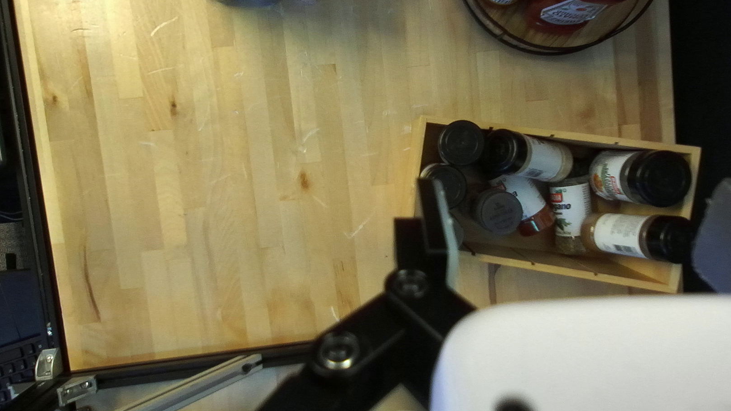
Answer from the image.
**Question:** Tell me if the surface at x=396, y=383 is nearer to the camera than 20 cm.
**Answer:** yes

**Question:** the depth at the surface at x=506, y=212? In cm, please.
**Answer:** 45.8 cm

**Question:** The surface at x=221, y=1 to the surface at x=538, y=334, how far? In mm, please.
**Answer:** 560 mm

